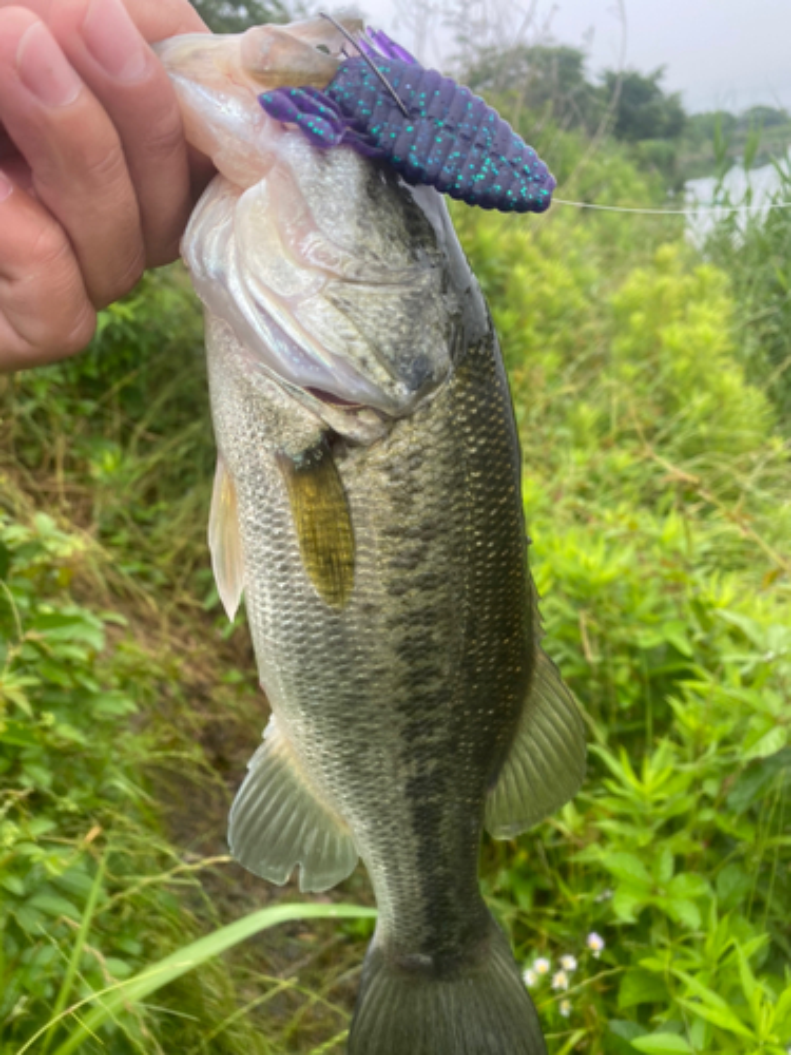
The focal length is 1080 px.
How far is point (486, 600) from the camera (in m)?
0.316
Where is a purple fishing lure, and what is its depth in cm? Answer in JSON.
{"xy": [418, 129], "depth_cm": 25.9}
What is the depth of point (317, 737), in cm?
33.1
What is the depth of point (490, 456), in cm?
29.9
